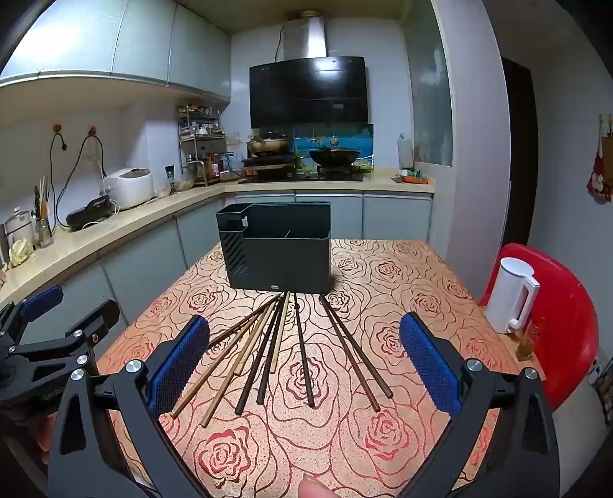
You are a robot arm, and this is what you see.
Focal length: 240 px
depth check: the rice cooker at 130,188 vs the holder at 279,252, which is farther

the rice cooker

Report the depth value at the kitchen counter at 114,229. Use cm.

61.0 centimeters

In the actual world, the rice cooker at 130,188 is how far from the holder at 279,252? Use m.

1.025 meters

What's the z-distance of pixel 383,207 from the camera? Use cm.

118.2 centimeters

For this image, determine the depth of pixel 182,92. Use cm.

107.2 centimeters

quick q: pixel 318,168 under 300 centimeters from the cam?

yes

